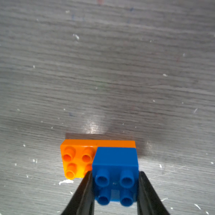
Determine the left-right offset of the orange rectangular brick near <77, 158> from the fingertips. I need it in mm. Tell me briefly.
About 36 mm to the left, I think.

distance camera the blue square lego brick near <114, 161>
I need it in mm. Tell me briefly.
Roughly 82 mm from the viewpoint.

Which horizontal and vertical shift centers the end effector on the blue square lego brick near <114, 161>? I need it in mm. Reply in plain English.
Needs 4 mm to the left and 21 mm up to point at the blue square lego brick near <114, 161>.

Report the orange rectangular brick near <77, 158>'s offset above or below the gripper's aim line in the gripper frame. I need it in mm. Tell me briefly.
10 mm up in the wrist view.

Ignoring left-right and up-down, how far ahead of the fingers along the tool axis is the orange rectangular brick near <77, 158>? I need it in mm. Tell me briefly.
8 mm from the fingertips.

